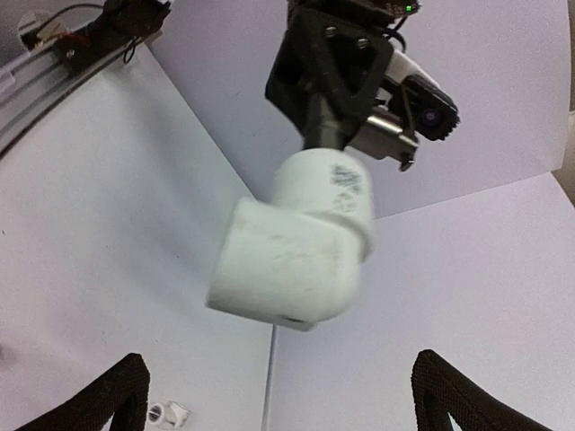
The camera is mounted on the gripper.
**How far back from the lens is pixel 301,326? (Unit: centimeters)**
about 8.4 centimeters

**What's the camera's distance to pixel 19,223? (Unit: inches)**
about 11.1 inches

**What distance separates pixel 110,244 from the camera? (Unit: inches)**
about 16.2 inches

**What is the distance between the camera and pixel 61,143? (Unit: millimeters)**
about 361 millimeters

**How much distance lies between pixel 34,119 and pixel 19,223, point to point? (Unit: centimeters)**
about 14.6 centimeters

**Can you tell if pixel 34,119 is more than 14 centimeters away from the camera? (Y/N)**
Y

